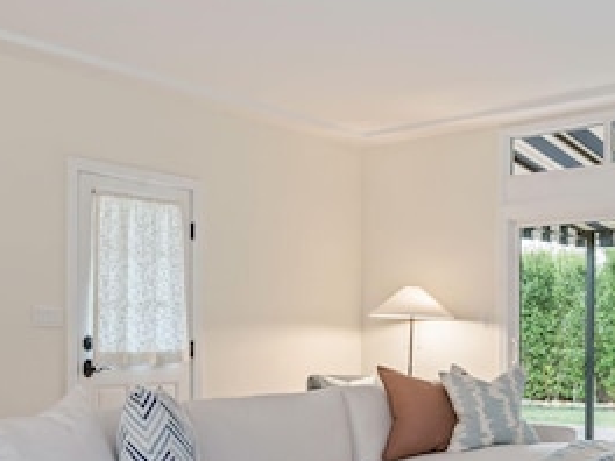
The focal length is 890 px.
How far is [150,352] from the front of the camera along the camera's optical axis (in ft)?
18.3

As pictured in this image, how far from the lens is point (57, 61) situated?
17.2ft

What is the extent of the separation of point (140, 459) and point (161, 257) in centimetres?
290

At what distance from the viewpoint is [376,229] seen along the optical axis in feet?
22.6

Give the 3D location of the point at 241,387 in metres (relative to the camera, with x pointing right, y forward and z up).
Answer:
(-0.43, 6.01, -1.04)

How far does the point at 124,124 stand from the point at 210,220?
0.79 m

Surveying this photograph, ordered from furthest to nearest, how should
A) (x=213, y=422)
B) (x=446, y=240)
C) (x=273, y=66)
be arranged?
(x=446, y=240) → (x=273, y=66) → (x=213, y=422)

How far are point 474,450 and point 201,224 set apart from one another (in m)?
2.57

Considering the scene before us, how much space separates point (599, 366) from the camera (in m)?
5.55

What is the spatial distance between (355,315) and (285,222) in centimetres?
96

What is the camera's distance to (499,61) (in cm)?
497

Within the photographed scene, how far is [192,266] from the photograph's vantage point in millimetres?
5874

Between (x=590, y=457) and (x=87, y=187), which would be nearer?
(x=590, y=457)

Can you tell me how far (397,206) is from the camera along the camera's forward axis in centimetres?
675

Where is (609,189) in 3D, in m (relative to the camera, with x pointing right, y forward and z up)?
(1.91, 5.53, 0.27)

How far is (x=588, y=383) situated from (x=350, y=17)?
281 cm

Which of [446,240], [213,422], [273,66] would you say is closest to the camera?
[213,422]

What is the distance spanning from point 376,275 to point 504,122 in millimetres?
1561

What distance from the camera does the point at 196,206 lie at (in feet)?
19.5

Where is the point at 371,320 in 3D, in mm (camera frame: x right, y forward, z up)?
(491, 6841, -685)

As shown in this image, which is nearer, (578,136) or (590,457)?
(590,457)

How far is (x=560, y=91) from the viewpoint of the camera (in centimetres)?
546
